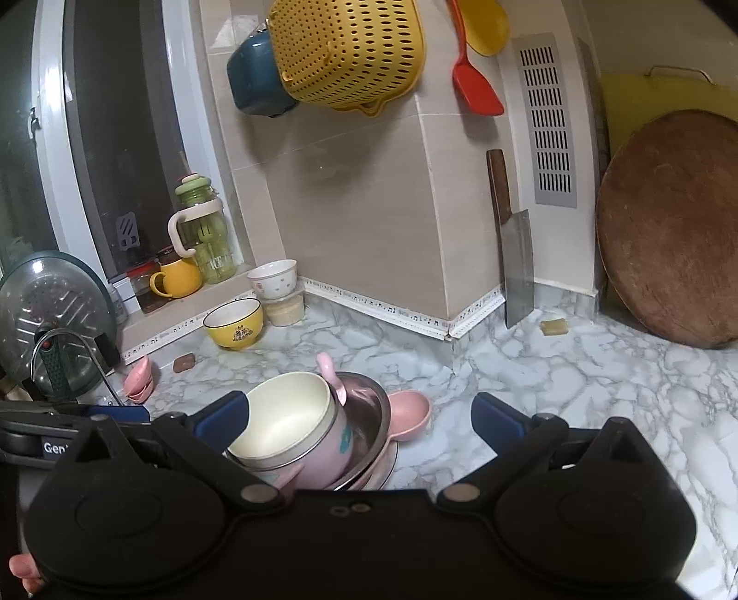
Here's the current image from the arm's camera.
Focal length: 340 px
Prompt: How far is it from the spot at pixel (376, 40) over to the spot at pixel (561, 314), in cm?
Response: Approximately 55.1 centimeters.

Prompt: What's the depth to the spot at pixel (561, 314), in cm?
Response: It's 57.5 centimeters away.

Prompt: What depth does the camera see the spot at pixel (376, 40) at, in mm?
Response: About 285 millimeters.

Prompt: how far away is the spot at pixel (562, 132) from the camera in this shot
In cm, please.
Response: It's about 43.7 centimeters away.

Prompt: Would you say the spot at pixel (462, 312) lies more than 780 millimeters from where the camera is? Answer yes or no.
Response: no

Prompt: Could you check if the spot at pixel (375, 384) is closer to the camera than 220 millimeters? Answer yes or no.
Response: no

